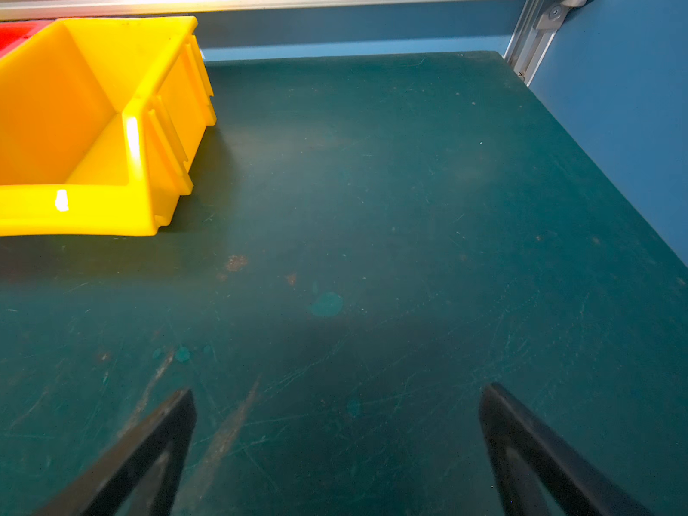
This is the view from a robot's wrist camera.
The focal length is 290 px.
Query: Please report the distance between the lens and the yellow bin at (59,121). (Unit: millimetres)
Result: 206mm
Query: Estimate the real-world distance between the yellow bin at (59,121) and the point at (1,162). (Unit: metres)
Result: 0.058m
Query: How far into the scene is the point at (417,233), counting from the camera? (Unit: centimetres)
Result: 21.2cm
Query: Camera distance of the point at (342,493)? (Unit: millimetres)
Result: 133mm
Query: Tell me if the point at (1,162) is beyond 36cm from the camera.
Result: no
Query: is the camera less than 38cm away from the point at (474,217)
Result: yes
